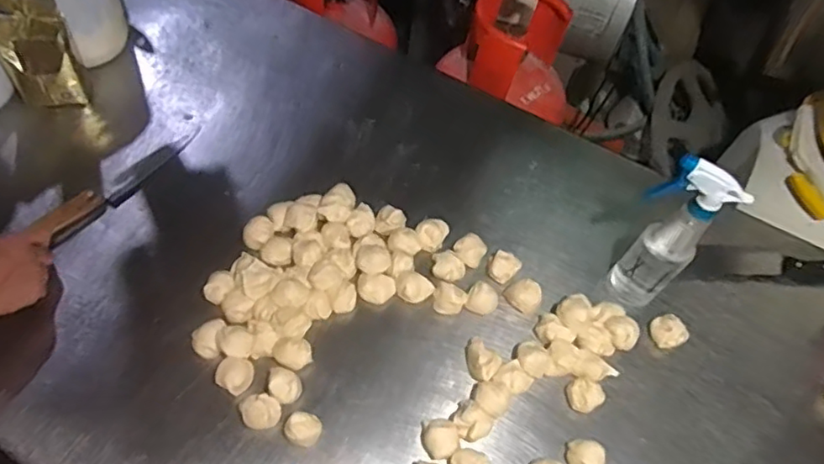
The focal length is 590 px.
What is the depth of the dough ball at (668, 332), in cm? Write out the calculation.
Edges: (647, 332), (689, 332)
Actual size ≈ 5.8 cm
Size in the image = 689 - 647 = 42 px
Distance = focal length · actual size / size in the image = 590 · 5.8 / 42 = 81.5 cm
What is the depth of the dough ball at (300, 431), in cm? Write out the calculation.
Edges: (283, 429), (322, 429)
Actual size ≈ 4.6 cm
Size in the image = 322 - 283 = 39 px
Distance = focal length · actual size / size in the image = 590 · 4.6 / 39 = 69.6 cm
